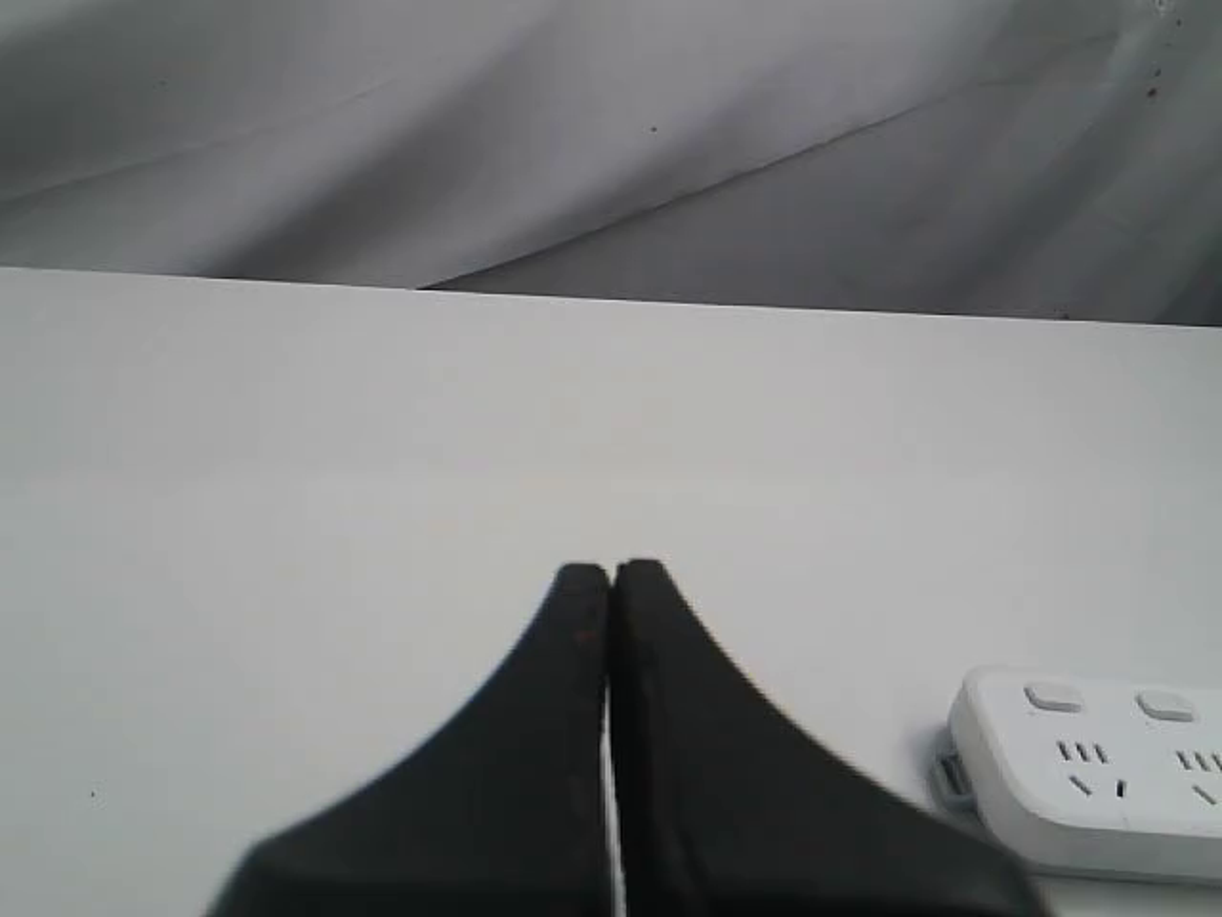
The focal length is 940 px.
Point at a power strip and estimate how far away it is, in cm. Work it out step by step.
Location: (1089, 767)
Edge pixels: (1075, 873), (1093, 680)
Apparent span = √((1093 - 1075)² + (873 - 680)²) = 194 px
Real span ≈ 6.7 cm
Depth = focal length · real span / apparent span = 940 · 6.7 / 194 = 32.5 cm
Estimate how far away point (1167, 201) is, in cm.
110.6
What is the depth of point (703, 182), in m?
0.94
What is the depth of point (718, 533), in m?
0.46
